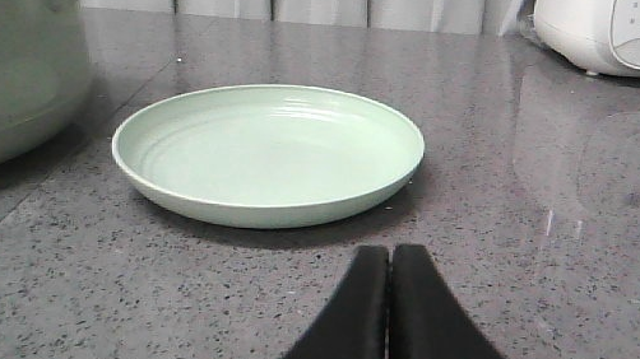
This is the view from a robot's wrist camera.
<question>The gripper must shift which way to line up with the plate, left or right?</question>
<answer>Left, no doubt.</answer>
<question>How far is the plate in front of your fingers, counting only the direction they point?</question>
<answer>Approximately 30.1 centimeters.</answer>
